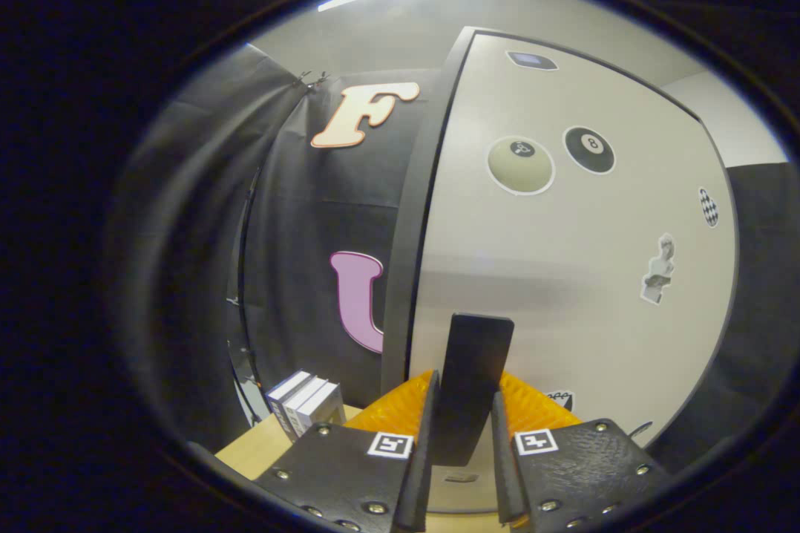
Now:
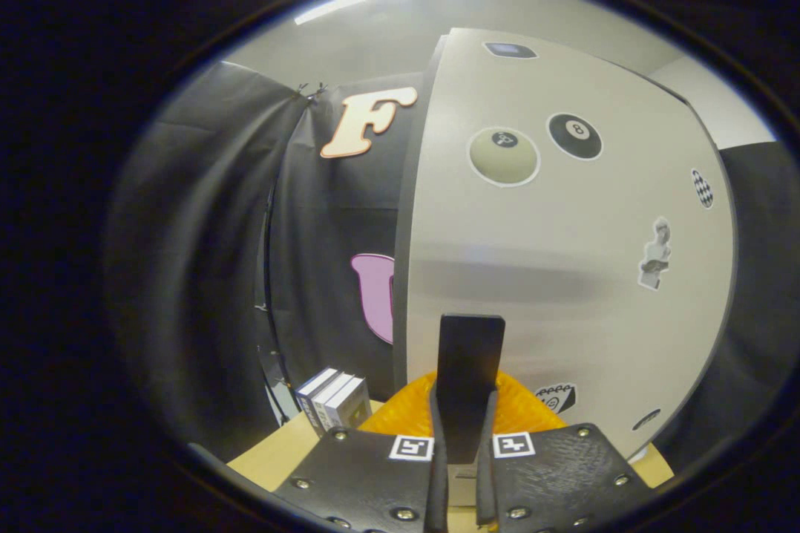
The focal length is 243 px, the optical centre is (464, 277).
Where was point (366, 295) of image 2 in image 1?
[343, 296]
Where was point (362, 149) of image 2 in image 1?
[354, 141]
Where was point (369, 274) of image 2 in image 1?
[349, 273]
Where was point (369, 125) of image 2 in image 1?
[366, 117]
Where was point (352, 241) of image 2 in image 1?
[333, 237]
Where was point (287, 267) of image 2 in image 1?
[263, 260]
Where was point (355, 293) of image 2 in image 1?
[333, 293]
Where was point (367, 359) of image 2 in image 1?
[342, 364]
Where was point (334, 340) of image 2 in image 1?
[308, 341]
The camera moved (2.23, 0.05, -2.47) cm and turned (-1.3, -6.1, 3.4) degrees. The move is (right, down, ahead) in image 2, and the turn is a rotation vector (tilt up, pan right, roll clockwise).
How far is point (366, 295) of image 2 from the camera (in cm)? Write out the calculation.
Same point in image 1: (343, 296)
Lens distortion: too large to triangulate
Estimated depth: about 53.9 cm
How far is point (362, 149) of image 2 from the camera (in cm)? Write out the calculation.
Same point in image 1: (354, 141)
Lens distortion: too large to triangulate
Estimated depth: about 51.4 cm
